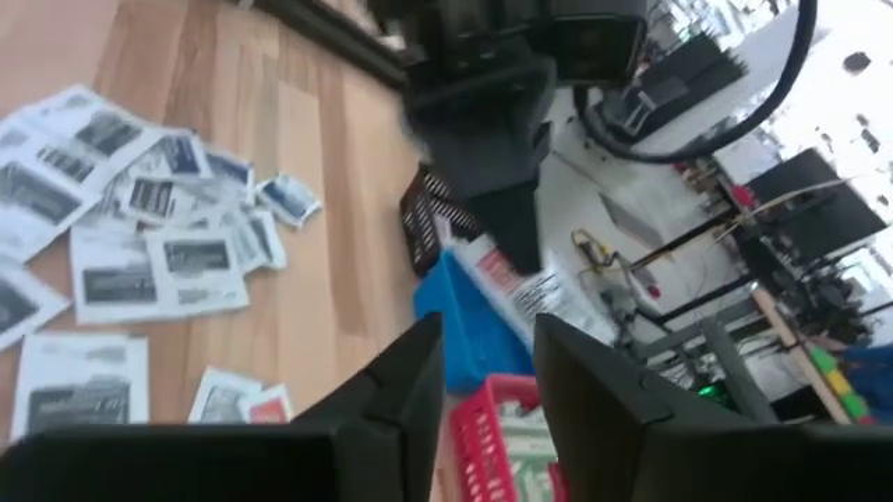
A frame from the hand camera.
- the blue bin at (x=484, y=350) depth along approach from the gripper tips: 0.282m
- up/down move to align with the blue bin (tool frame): down by 0.188m
